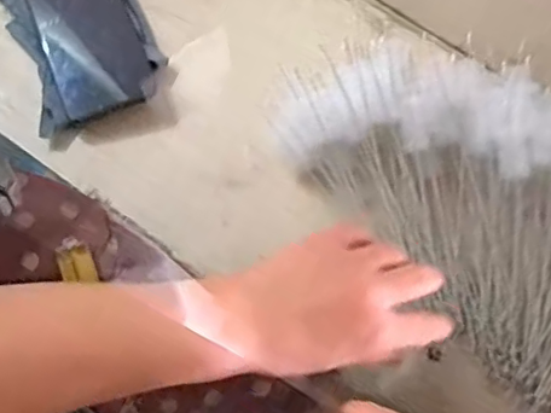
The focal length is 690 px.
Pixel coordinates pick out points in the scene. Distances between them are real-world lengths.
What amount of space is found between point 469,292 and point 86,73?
1.127 feet

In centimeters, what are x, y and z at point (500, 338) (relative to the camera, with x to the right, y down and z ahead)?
(16.3, 9.8, 53.9)

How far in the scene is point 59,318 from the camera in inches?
12.80

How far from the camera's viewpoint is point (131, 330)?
0.348m

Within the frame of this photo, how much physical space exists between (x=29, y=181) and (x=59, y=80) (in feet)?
0.424

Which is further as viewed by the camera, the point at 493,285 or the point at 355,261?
the point at 493,285

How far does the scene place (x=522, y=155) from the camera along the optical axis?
1.815 ft

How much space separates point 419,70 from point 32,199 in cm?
30.8

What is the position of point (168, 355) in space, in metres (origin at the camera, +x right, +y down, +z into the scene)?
(-0.057, 0.078, 0.359)

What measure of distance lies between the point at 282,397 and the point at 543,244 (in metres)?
0.241

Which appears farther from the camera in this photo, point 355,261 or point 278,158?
point 278,158

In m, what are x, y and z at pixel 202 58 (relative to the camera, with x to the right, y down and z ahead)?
(-0.064, -0.128, 0.592)

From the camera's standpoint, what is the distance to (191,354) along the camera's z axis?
14.35 inches

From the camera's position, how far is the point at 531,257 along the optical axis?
1.809ft

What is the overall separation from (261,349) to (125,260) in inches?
5.42

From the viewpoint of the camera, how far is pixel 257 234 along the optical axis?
56.2 cm

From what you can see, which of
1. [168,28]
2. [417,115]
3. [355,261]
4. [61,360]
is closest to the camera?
[61,360]

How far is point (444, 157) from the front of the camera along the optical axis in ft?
1.814

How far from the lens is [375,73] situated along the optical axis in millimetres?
533

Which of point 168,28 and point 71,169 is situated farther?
point 168,28

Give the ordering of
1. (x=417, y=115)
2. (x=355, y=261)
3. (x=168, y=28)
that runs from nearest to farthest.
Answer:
(x=355, y=261) → (x=417, y=115) → (x=168, y=28)

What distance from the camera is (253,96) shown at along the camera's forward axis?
0.579m

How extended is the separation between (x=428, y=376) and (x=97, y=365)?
28.4cm
